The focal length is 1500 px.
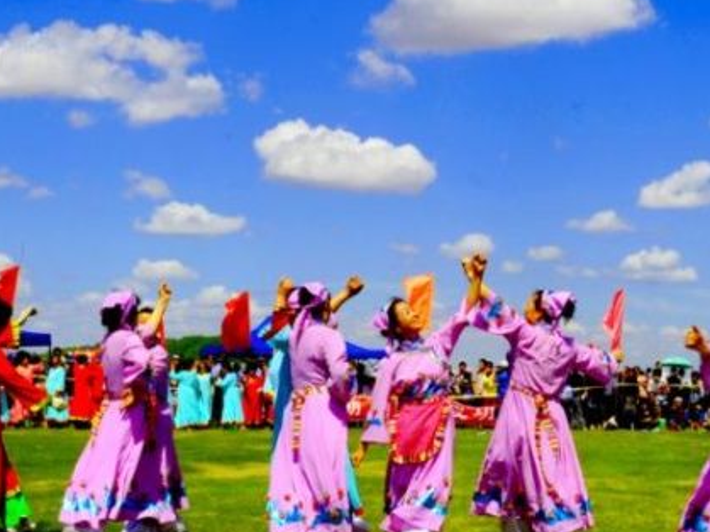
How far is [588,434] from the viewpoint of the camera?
38002 mm

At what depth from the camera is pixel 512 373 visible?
13.0 meters

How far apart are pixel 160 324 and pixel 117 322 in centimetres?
47

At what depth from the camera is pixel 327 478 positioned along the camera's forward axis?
487 inches

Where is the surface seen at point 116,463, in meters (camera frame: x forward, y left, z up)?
(13.12, 2.07, -1.71)

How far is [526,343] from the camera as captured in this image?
12.8 m

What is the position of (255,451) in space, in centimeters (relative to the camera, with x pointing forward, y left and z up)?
(3105, 205, -383)

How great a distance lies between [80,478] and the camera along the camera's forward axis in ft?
43.2

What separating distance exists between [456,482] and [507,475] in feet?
30.5

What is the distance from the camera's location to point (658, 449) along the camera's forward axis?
30.6 m

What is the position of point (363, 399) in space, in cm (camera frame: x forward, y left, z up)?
(1617, -10, -143)

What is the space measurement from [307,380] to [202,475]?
1169cm

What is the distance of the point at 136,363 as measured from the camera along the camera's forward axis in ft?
43.1

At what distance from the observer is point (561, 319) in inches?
508

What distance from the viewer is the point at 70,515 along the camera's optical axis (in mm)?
13017

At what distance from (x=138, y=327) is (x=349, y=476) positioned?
2604 mm
